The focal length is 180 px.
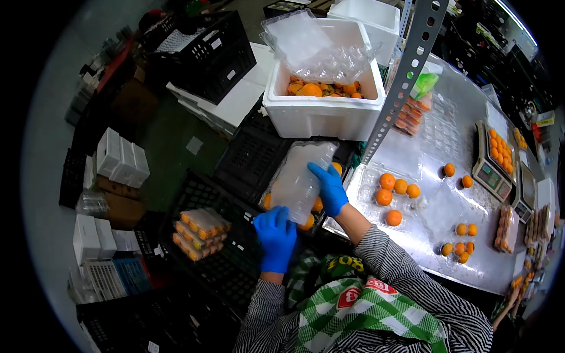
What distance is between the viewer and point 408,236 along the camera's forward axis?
0.49 meters

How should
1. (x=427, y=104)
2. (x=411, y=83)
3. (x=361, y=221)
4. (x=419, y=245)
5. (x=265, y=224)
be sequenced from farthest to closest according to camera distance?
1. (x=419, y=245)
2. (x=427, y=104)
3. (x=265, y=224)
4. (x=361, y=221)
5. (x=411, y=83)

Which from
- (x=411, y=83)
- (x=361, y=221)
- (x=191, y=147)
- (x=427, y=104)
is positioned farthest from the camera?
(x=191, y=147)

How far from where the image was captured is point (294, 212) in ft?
1.27

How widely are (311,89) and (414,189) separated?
0.46 meters

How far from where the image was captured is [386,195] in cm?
50.0

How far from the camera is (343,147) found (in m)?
0.56

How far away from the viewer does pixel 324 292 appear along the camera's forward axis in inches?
11.06

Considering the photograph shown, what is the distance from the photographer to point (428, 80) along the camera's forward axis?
0.35 metres

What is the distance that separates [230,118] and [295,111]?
0.70 meters

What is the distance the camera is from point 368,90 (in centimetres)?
48.4

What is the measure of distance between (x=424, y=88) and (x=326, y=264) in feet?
1.95

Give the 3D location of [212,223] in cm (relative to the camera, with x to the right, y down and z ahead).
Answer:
(-28.6, 19.0, 68.6)

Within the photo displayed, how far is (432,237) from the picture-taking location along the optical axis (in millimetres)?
466

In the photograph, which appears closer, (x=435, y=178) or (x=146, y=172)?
(x=435, y=178)

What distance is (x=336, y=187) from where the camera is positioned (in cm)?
35.1

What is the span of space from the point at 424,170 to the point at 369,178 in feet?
0.80

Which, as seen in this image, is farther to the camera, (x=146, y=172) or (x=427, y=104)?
(x=146, y=172)

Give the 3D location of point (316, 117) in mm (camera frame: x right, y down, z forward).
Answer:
(83, -149, 438)

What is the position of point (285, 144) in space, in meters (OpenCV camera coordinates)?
(0.008, -0.104, 0.579)

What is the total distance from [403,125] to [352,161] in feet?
0.90

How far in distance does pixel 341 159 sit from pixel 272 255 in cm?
35.5

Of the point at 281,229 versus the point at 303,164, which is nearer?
the point at 281,229
